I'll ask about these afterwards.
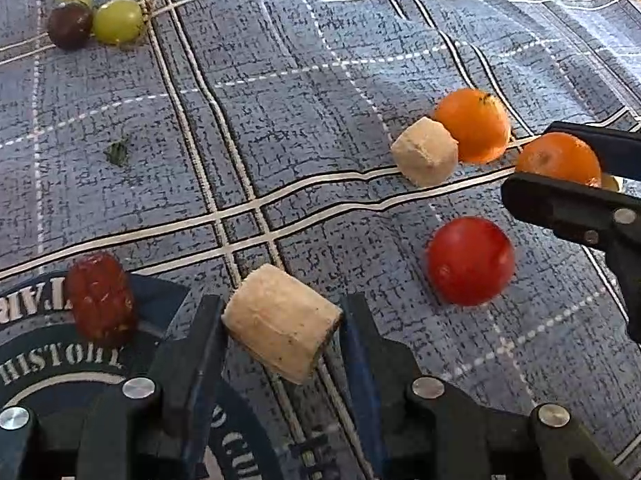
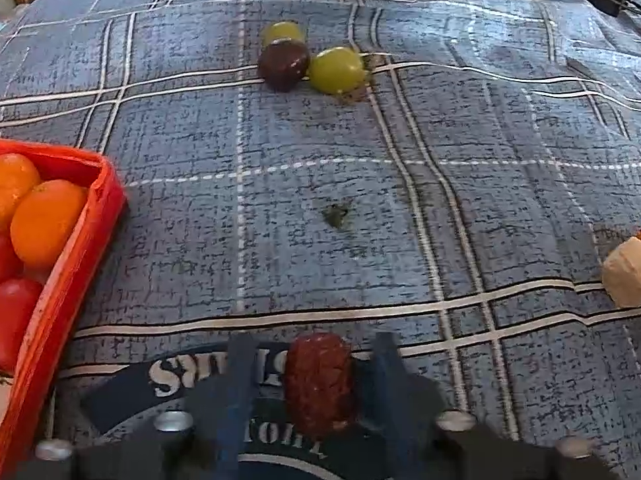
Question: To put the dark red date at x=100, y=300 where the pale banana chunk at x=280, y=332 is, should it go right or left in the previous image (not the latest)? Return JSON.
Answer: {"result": "right"}

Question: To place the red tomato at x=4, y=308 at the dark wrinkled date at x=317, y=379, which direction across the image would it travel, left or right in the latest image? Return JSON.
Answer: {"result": "right"}

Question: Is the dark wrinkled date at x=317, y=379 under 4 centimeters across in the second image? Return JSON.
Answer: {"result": true}

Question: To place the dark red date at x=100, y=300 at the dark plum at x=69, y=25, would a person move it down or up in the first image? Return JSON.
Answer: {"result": "up"}

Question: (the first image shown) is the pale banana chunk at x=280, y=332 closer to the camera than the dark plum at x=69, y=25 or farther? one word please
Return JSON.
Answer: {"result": "closer"}

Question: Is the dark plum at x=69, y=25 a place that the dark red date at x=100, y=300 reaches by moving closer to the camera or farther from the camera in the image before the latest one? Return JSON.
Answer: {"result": "farther"}

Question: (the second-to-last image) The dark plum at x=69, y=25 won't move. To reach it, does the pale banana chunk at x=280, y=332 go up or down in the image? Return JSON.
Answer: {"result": "up"}

